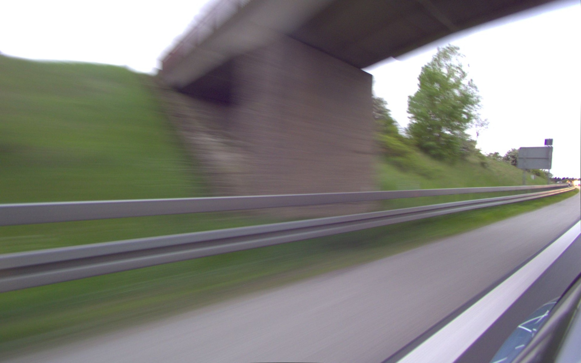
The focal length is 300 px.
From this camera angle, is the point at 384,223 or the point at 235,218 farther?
the point at 235,218

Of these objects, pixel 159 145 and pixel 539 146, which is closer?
pixel 159 145

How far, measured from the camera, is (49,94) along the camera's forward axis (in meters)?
10.2

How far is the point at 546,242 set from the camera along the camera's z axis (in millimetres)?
7214

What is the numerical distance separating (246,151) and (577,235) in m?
9.39

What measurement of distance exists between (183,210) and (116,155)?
510 cm

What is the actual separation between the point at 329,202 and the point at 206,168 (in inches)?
220

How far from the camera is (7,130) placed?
21.4 feet

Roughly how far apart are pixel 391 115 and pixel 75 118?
24649mm

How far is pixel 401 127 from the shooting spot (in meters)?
26.6

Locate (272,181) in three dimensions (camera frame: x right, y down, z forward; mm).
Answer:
(-385, 95, 8099)

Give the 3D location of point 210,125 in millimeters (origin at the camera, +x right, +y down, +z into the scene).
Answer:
(-3408, -2280, 13429)

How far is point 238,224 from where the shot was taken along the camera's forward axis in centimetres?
692

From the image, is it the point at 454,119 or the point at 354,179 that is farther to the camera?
the point at 454,119

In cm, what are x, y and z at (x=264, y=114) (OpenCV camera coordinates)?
(-59, -160, 791)

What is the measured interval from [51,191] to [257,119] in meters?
4.81

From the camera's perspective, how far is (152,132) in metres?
9.90

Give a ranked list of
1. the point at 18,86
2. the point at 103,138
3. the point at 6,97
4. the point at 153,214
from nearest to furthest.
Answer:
1. the point at 153,214
2. the point at 103,138
3. the point at 6,97
4. the point at 18,86

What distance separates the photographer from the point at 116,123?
950 cm

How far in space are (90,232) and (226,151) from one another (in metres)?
6.44

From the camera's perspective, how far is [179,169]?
8861 millimetres

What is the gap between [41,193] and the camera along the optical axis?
5.95m

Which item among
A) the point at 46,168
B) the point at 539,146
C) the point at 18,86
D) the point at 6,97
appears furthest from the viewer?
the point at 539,146
